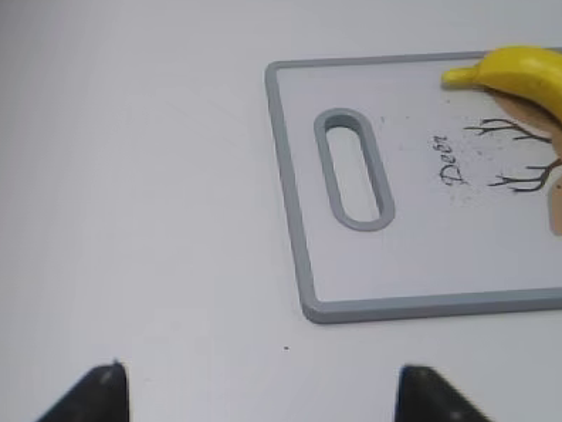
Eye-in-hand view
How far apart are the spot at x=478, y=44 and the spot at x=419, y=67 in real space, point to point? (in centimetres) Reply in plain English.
Just about 6.3 cm.
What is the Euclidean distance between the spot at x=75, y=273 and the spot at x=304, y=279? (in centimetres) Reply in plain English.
The distance is about 13.4 cm.
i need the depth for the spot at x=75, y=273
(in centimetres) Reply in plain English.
The camera is 40.4 cm from the spot at x=75, y=273.
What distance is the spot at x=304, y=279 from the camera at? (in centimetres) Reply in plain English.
Somewhere near 40.4 cm.
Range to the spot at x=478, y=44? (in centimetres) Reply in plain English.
Estimated at 56.6 cm.
